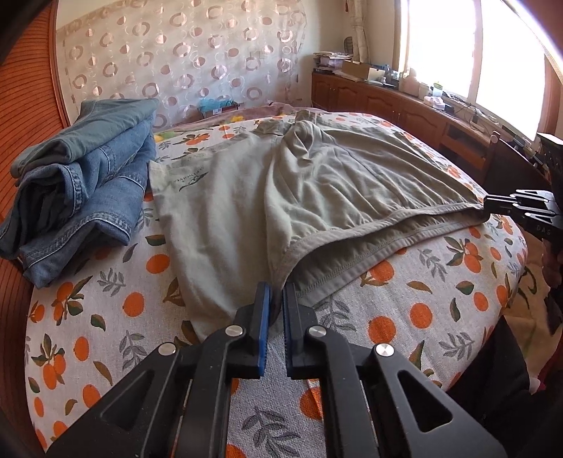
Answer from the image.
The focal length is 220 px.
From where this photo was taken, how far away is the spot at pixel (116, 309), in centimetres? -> 12.9 centimetres
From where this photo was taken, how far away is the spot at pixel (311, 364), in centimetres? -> 6.4 centimetres
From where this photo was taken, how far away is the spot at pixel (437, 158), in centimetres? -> 30.9 centimetres
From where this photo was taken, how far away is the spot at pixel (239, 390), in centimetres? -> 10.1 centimetres
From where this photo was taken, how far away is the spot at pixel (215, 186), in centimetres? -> 21.0 centimetres
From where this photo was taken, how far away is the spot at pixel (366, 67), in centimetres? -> 124.2 centimetres
